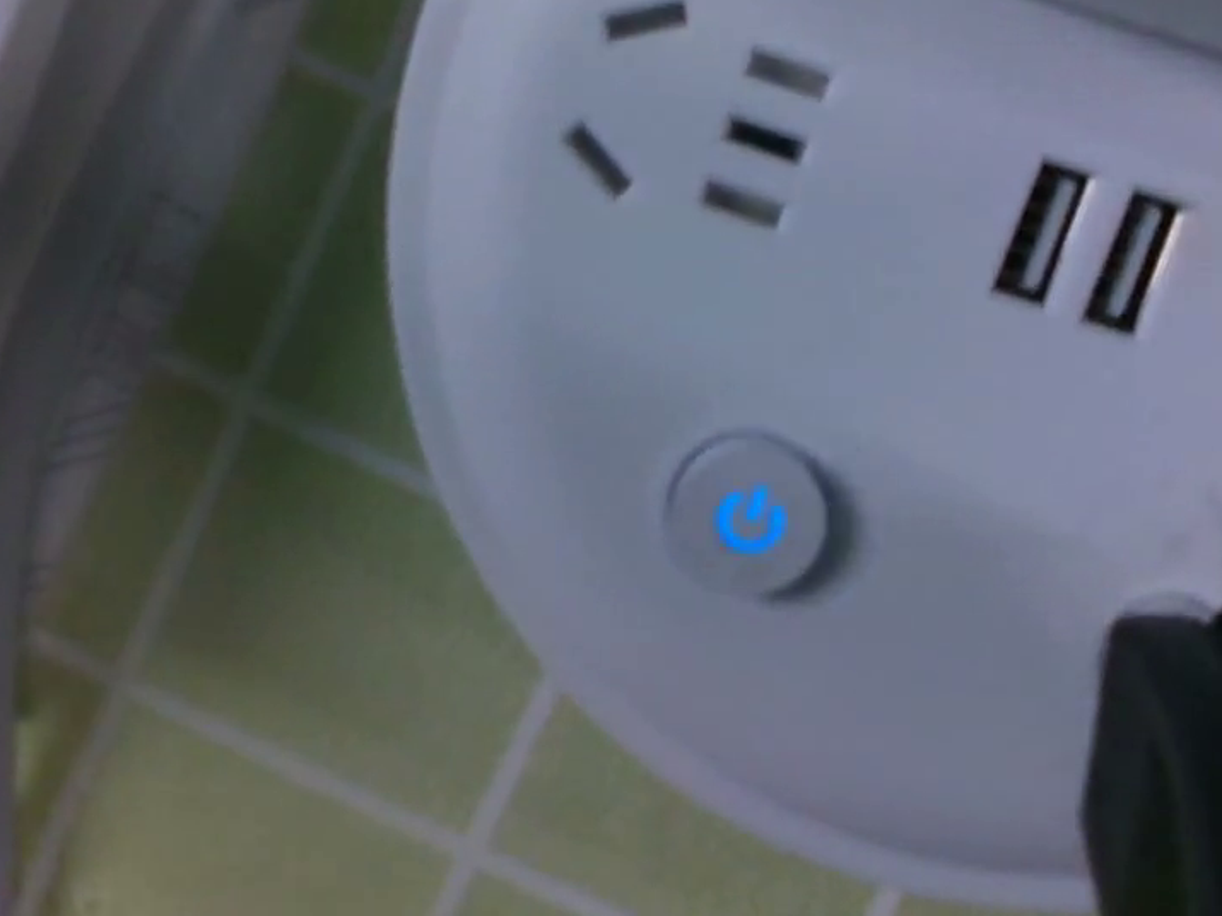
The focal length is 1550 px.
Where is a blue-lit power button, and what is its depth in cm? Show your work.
Position in the image: (751, 508)
Edges: (667, 516), (829, 516)
Span in the image = 829 - 667 = 162 px
Actual span ≈ 1.6 cm
Distance = focal length * actual span / span in the image = 1550 * 1.6 / 162 = 15.3 cm
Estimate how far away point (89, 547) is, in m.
0.185
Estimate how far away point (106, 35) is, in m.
0.163
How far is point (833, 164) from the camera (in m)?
0.149
